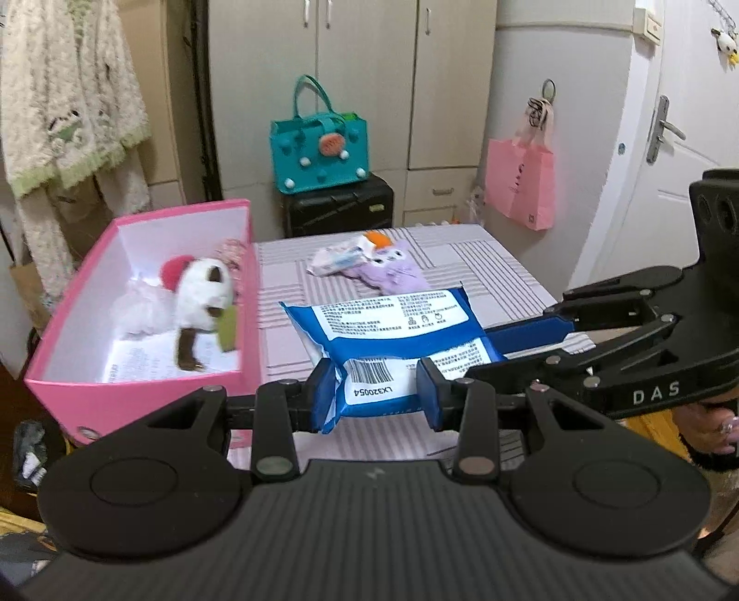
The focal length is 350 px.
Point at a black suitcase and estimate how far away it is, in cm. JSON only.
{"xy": [363, 205], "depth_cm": 106.6}
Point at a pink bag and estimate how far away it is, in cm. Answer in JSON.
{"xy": [519, 176], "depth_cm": 106.3}
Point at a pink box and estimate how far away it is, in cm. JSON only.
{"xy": [183, 232], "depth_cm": 41.6}
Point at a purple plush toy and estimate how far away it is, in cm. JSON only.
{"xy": [391, 270], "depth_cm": 44.5}
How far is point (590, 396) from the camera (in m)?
0.106
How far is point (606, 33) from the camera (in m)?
0.592
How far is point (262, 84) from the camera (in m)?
0.923
